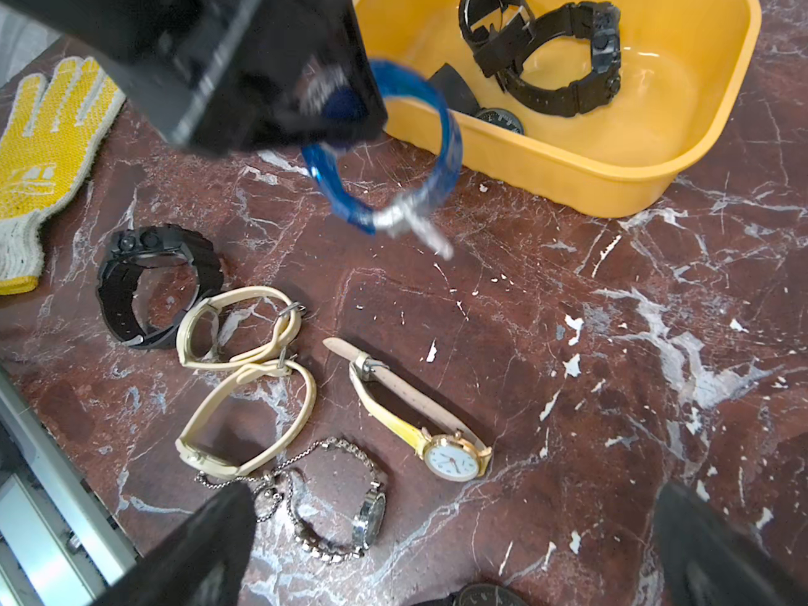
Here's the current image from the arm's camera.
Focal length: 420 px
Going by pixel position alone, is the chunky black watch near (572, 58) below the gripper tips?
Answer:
Nope.
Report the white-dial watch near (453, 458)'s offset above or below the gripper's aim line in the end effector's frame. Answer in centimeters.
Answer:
9.4cm down.
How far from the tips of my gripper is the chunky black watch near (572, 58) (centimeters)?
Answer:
31.5cm.
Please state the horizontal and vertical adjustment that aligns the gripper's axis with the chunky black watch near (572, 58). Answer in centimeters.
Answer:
9.0cm to the right, then 7.6cm up.
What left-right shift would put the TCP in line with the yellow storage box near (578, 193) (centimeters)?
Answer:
7.3cm to the right.
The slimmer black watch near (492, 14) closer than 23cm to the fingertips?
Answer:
Nope.
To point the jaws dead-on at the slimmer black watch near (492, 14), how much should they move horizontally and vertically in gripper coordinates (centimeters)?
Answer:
3.0cm to the right, then 10.5cm up.
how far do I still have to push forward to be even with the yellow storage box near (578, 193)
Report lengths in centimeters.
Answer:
17.9cm.
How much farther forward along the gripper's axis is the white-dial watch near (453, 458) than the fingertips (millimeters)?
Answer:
90mm.
